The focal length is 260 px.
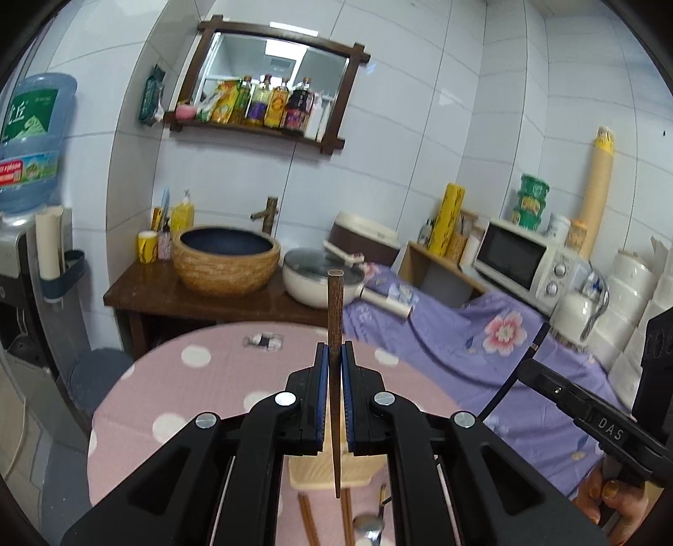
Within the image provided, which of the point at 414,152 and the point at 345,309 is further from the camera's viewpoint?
the point at 414,152

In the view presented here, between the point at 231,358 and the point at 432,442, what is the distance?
552mm

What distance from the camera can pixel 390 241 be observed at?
3.475 feet

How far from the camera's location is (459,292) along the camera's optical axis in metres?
1.169

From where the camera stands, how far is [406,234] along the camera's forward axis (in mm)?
1324

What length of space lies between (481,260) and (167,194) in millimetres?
1371

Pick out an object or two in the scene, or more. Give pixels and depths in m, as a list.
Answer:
- white pot (311, 283): 0.774 m
- light wooden holder (313, 472): 0.280 m
- brown wooden chopstick (335, 319): 0.110 m
- pink polka-dot table (202, 390): 0.422 m

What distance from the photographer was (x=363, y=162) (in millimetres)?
1089

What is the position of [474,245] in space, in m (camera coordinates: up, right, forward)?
(0.169, 0.628, 1.044)

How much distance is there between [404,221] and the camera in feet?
4.215

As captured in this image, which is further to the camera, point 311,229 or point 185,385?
point 311,229

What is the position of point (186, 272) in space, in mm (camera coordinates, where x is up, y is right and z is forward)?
(29, -446, 676)

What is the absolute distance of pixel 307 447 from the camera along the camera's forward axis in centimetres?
6.6

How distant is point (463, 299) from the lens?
1.135m

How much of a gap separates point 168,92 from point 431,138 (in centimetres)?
125.1

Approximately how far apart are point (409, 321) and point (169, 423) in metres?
0.751

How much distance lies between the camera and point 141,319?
0.639m

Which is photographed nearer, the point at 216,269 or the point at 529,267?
the point at 216,269
